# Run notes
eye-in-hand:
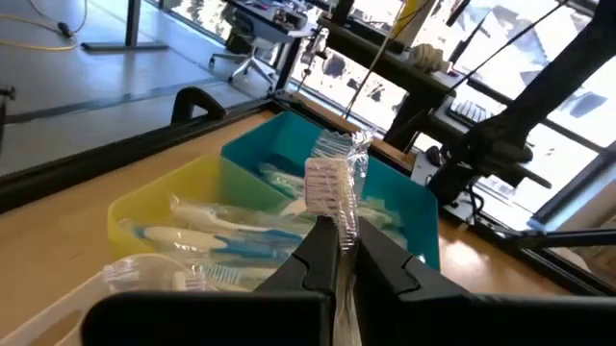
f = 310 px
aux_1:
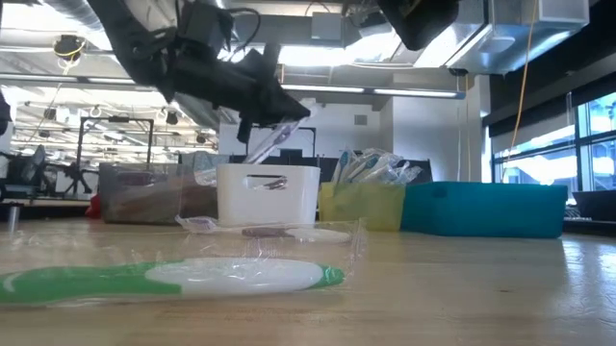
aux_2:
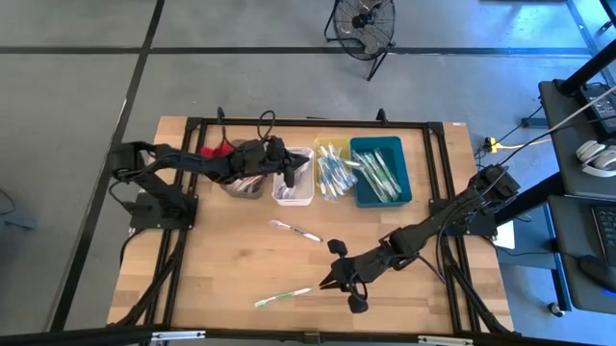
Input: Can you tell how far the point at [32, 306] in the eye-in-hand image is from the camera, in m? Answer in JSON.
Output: {"answer_m": 0.203}
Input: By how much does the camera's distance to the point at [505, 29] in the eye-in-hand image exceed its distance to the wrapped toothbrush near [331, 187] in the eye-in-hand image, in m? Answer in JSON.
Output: {"answer_m": 2.639}
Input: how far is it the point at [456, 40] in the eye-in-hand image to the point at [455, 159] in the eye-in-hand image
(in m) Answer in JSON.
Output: {"answer_m": 2.878}
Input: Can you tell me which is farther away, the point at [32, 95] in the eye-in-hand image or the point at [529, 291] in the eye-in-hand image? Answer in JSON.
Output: {"answer": "point at [32, 95] in the eye-in-hand image"}
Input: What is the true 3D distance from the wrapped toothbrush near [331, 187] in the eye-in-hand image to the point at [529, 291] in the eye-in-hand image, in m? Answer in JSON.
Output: {"answer_m": 0.526}
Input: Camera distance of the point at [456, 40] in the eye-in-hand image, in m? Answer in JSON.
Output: {"answer_m": 2.862}
